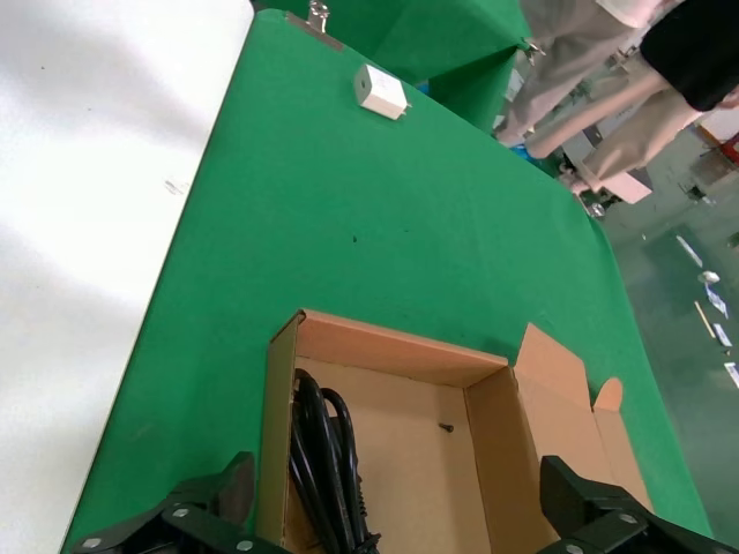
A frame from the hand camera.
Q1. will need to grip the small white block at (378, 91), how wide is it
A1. A gripper closing on the small white block at (378, 91) needs an opening of about 6.7 cm.

